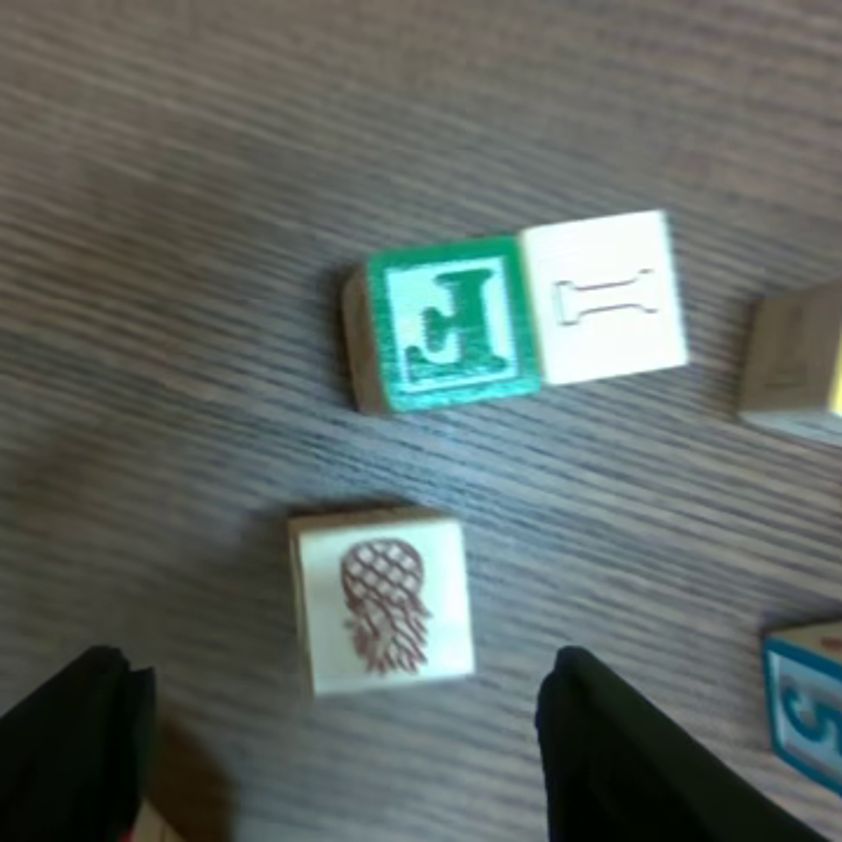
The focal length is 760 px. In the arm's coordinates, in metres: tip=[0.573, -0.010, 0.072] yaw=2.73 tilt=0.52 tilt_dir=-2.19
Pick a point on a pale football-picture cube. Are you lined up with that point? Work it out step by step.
Pale football-picture cube: at (375, 560)
Where the gripper would land: (276, 594)
Gap right in the image: about 0.016 m
Gap up in the image: about 0.010 m
Image right, in the arm's axes = (cos(yaw), sin(yaw)) = (cos(2.73), sin(2.73)) = (-0.916, 0.400)
Image up, in the arm's axes = (-sin(yaw), cos(yaw)) = (-0.400, -0.916)
Move = gap right * image right + gap up * image up = 0.016 * (-0.916, 0.400) + 0.010 * (-0.400, -0.916) = (-0.019, -0.003) m
New position = tip + move = (0.573, -0.010) + (-0.019, -0.003) = (0.554, -0.013) m
Length of the move = sqrt((-0.019)^2 + (-0.003)^2) = 0.019 m
Lined up (within 0.02 m)? 0.019 < 0.02, so yes
